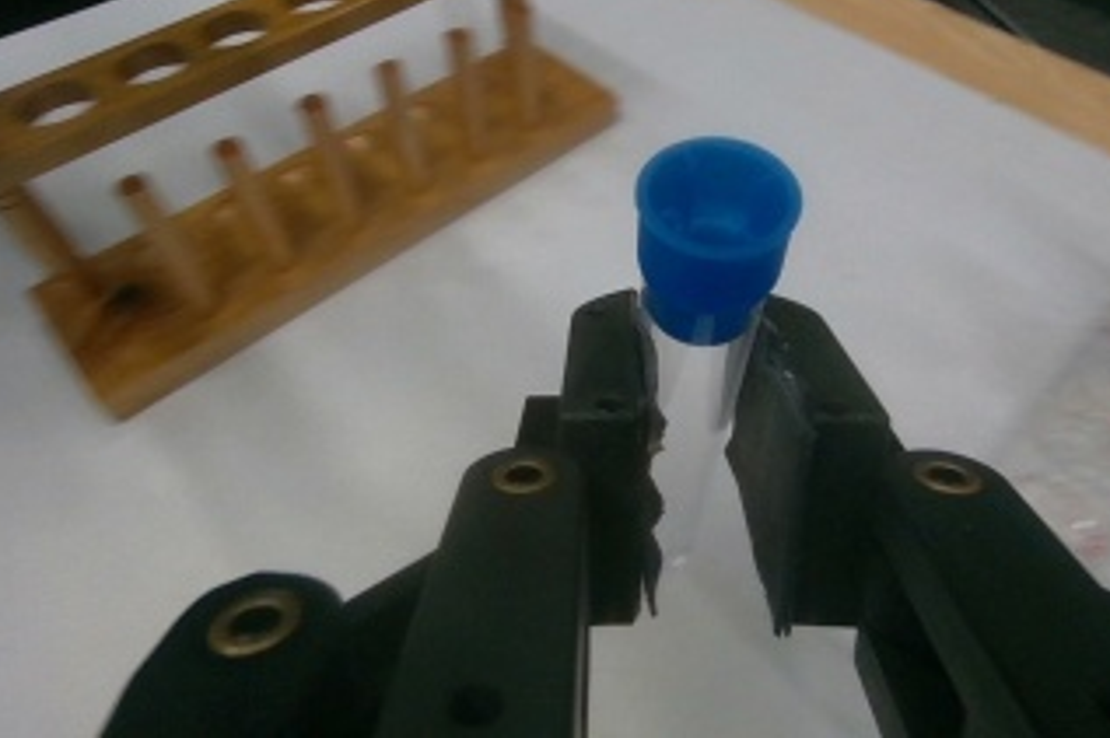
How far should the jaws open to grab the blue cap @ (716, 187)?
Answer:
Maybe 0.012 metres.
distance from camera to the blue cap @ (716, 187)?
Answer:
The blue cap @ (716, 187) sits about 0.064 metres away.
